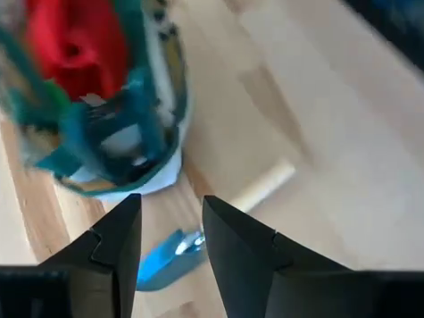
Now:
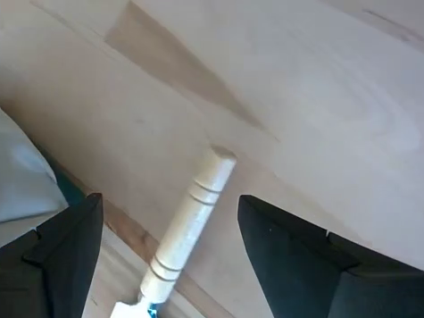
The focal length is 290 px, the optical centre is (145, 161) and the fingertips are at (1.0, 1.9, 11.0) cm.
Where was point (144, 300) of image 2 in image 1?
[197, 232]
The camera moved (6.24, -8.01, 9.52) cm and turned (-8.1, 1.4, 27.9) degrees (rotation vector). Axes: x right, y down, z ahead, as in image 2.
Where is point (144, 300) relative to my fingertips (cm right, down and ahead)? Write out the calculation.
Match in image 1: (197, 232)
Lens distortion: small
Without the rotation = (197, 232) rotated by (8.1, -1.4, -27.9) degrees = (206, 161)
Shift in y = 161 − 300 = -139 px
Pixels from centre = 161 − 161 = 0 px
Depth = (focal length × move down − pixels from centre × move ahead) / shift = (290 × (-8.01) − 0 × 9.52) / (-139) = (-2322.9 − 0) / (-139) = -2322.9 / (-139) = 16.7 cm
Right of the camera = (x − centre x) × depth / focal length = (144 − 145) × 16.7 / 290 = -0.1 cm
Down from the camera = (y − centre y) × depth / focal length = (300 − 161) × 16.7 / 290 = 8.0 cm
From the fingertips = (right, down, depth) − fingertips = (-0.1, 8.0, 16.7) − (1.0, 1.9, 11.0) = (-1.1, 6.1, 5.7) cm
Would closing now pinch that exact spot? no
